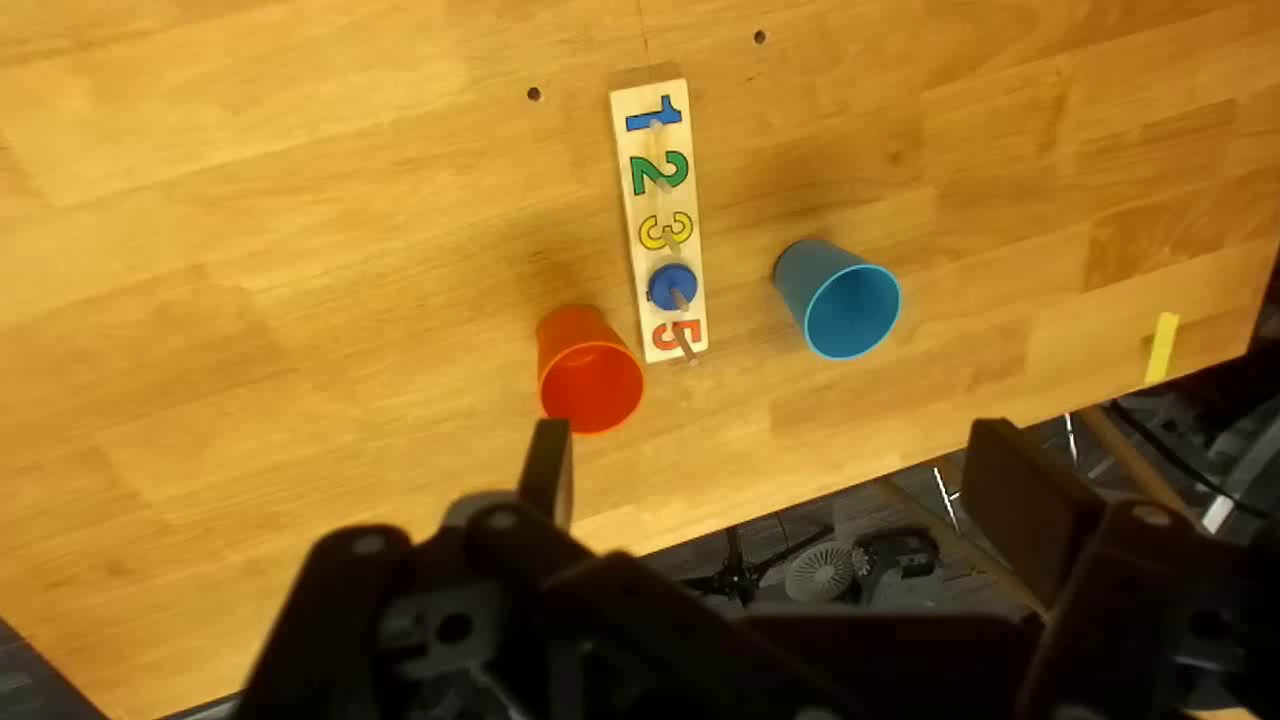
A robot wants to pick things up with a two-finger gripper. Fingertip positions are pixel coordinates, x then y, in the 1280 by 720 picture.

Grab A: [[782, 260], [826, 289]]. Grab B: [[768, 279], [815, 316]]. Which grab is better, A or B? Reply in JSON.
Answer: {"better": "A", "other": "blocked"}

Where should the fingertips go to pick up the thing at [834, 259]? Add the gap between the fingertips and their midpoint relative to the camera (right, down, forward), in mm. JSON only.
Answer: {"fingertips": [[774, 267], [826, 299]], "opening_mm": 55, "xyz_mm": [121, -61, 557]}

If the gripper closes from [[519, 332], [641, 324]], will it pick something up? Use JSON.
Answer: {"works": true}

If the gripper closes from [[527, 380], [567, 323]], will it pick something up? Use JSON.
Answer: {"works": false, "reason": "slips"}

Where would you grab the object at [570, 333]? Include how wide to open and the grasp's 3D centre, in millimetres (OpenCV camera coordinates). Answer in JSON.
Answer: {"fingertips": [[515, 350], [636, 323]], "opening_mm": 90, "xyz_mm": [-48, -20, 533]}

